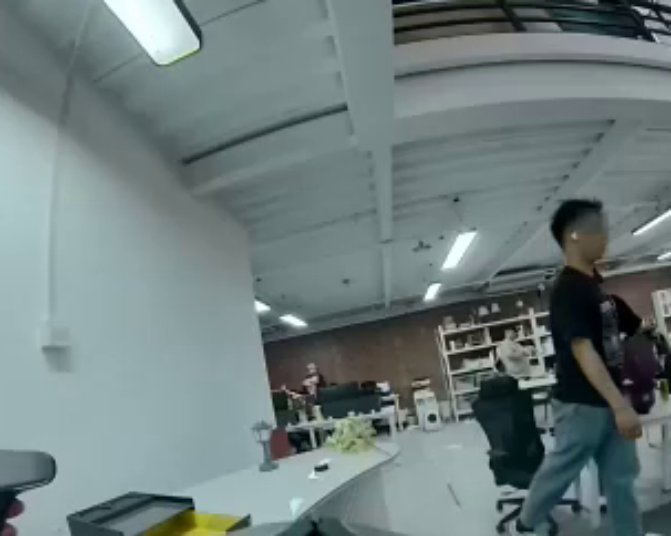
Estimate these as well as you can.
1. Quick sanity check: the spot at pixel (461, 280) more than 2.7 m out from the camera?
Yes.
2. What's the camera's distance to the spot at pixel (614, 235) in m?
About 4.25 m.
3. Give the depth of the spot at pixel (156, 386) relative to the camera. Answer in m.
About 1.29 m.
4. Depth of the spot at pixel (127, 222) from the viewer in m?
About 1.44 m.
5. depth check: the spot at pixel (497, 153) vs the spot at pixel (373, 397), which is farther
The spot at pixel (373, 397).
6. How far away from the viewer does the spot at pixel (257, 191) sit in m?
About 2.71 m.
